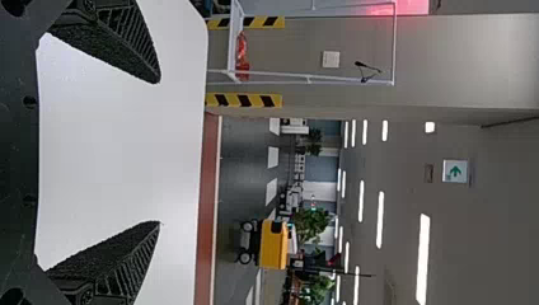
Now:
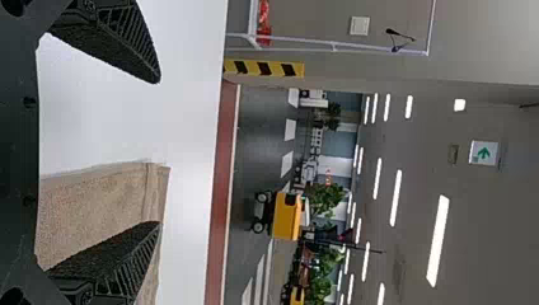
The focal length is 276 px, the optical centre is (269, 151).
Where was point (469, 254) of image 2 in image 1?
[454, 271]
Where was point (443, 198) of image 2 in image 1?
[423, 217]
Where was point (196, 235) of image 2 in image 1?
[183, 265]
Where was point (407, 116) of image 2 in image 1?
[384, 139]
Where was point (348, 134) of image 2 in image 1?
[330, 158]
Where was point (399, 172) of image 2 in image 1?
[381, 193]
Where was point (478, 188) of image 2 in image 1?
[455, 205]
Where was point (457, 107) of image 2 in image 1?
[427, 129]
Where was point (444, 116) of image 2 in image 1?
[417, 137]
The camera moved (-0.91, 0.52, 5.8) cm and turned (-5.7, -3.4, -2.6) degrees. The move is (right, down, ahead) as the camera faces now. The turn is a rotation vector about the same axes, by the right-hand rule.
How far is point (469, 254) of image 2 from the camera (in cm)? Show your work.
Same point in image 1: (454, 271)
Lens distortion: small
Corrected for the turn = (454, 271) rotated by (5.7, 3.4, 2.6) degrees = (466, 252)
Parallax in x = 466 - 469 = -3 px, too small to triangulate
Estimated depth ~ 298.5 cm
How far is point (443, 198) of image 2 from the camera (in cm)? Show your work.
Same point in image 1: (423, 217)
Lens distortion: small
Corrected for the turn = (423, 217) rotated by (5.7, 3.4, 2.6) degrees = (439, 198)
Parallax in x = 439 - 443 = -4 px, too small to triangulate
Estimated depth ~ 373.7 cm
